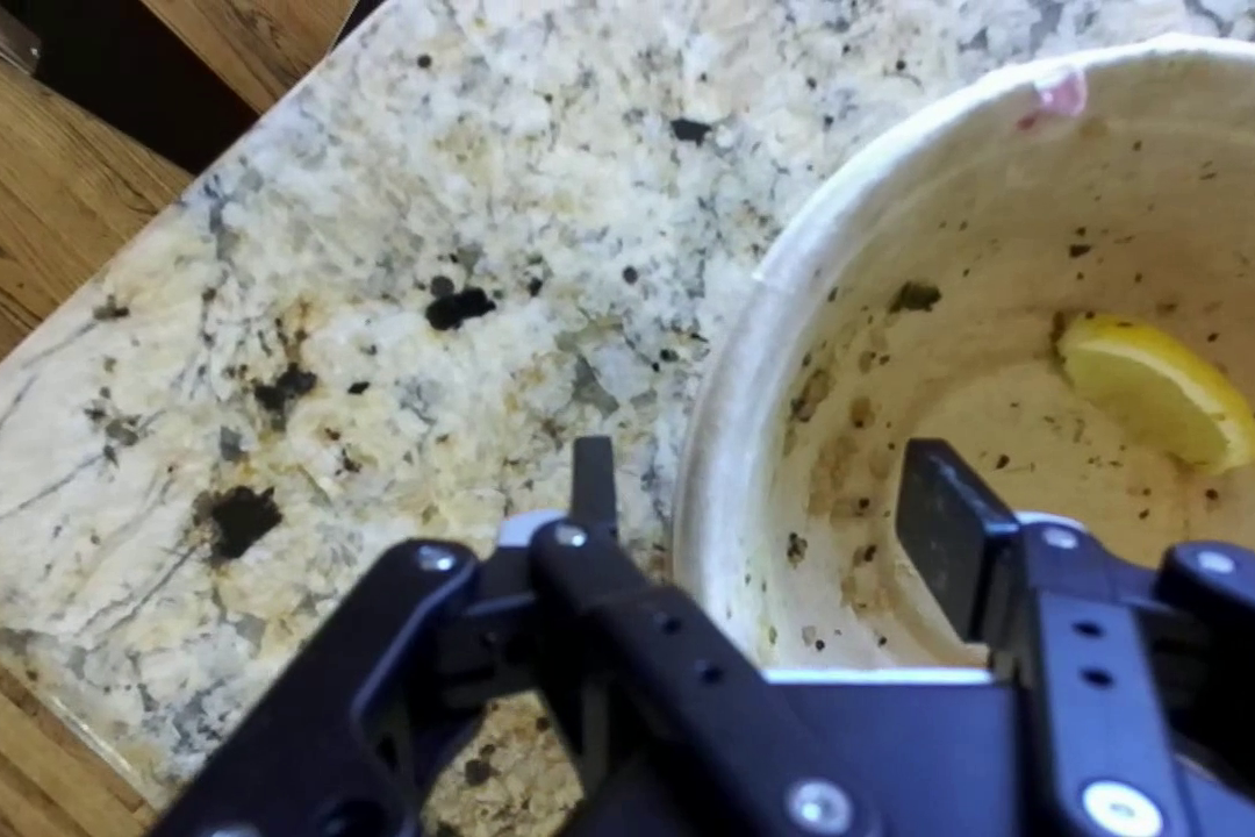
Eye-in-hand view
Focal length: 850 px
(1) Check whether the lemon wedge at (x=1161, y=390) measures more than 10 millimetres from side to side.
Solution: yep
(2) How long is the lemon wedge at (x=1161, y=390) at its longest point? Tell me briefly.
Solution: Around 56 millimetres, longest side.
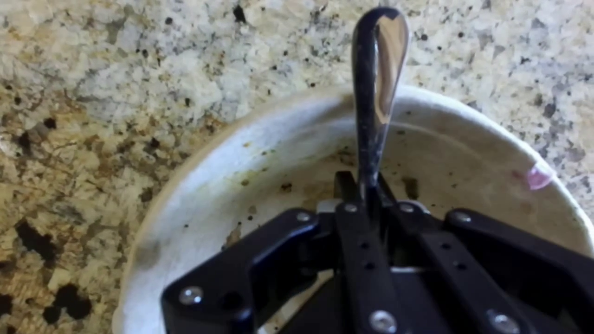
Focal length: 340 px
(3) Check whether the pink scrap at (x=540, y=176) measures more than 30 millimetres from side to side.
Solution: nope
